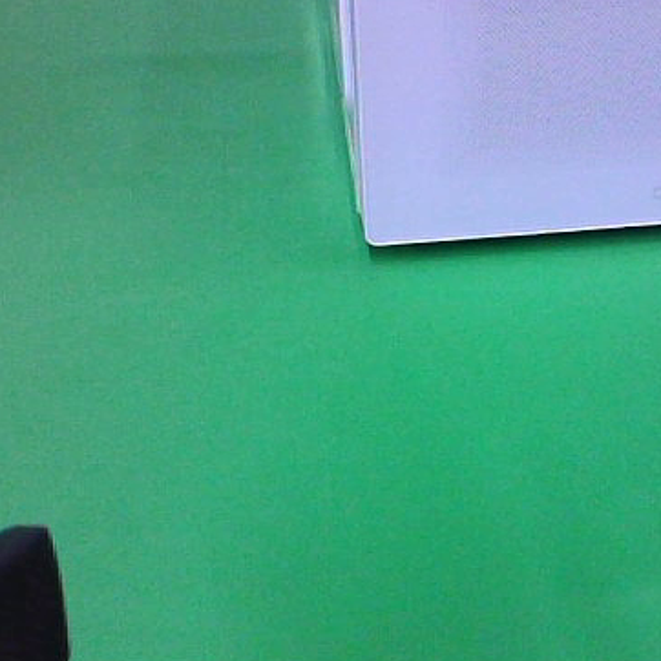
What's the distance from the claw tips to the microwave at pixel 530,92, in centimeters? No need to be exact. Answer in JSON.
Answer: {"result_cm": 39}
